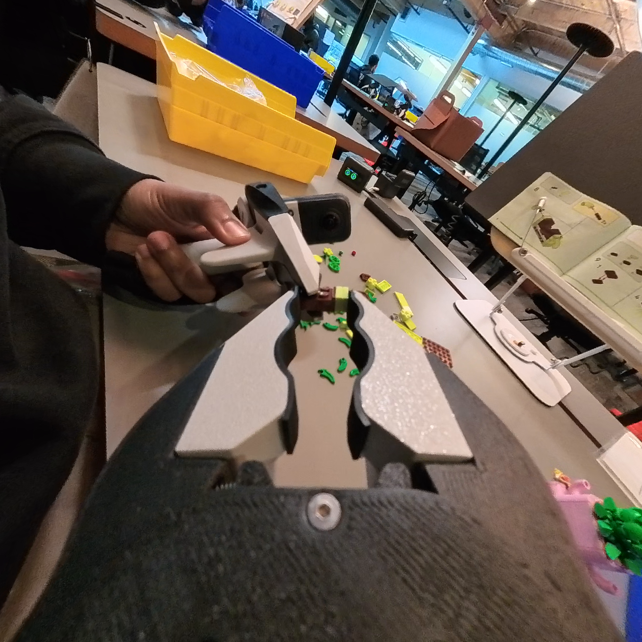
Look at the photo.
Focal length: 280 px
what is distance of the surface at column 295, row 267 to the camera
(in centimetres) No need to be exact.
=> ~14 centimetres
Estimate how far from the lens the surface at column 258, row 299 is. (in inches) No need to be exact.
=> ~7 inches
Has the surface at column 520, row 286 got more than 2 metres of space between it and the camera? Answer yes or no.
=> yes
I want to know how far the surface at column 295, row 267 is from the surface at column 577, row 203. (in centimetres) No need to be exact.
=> ~48 centimetres
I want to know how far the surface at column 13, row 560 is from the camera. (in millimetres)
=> ~111 millimetres
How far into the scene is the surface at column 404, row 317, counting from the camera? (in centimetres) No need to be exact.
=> ~39 centimetres
